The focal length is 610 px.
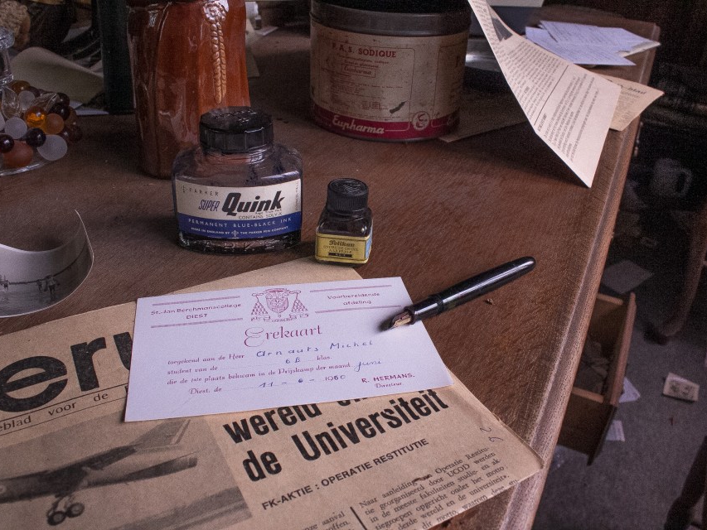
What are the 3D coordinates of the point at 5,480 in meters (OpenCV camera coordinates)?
(-0.17, 0.10, 0.29)

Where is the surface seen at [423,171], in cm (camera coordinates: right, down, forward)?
(7, -10, 62)

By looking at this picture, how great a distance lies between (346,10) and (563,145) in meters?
0.25

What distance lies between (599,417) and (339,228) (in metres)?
0.54

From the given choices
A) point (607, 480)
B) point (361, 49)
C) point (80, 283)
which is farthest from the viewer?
point (607, 480)

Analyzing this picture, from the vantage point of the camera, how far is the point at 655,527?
1.06 m

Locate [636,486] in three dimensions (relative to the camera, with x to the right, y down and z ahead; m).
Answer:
(0.53, 0.41, 1.14)

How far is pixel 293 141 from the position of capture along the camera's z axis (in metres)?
0.67

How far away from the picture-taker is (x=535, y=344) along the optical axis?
397 mm

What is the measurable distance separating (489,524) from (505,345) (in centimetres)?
13

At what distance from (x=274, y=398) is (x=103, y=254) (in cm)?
21

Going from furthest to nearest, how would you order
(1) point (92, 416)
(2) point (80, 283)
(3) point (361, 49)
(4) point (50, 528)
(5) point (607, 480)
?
(5) point (607, 480)
(3) point (361, 49)
(2) point (80, 283)
(1) point (92, 416)
(4) point (50, 528)

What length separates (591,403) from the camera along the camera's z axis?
0.80 meters

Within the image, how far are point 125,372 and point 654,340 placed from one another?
1.41 meters

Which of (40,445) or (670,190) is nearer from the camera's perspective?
(40,445)

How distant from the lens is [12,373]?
35cm

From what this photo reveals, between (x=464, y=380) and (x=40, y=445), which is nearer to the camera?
(x=40, y=445)

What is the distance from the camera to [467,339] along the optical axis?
1.30ft

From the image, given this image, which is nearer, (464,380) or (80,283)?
(464,380)

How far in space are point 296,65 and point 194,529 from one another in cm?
76

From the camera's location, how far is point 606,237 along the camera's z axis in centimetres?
55

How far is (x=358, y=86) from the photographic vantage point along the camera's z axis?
2.06ft

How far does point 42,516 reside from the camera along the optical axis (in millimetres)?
273
